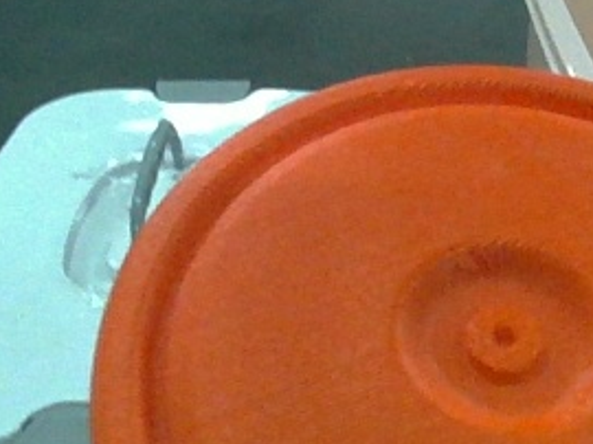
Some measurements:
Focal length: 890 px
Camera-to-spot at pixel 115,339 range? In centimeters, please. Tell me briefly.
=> The depth is 6.4 cm.
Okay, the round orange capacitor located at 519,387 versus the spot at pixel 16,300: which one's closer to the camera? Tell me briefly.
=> Looks like the round orange capacitor located at 519,387.
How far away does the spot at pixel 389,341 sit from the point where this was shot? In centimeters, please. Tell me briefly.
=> It's roughly 6.4 cm from the lens.
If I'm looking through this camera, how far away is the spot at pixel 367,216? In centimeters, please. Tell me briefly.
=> About 6.5 cm.
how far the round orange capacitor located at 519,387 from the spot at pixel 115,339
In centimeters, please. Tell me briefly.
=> Close to 2.9 cm.
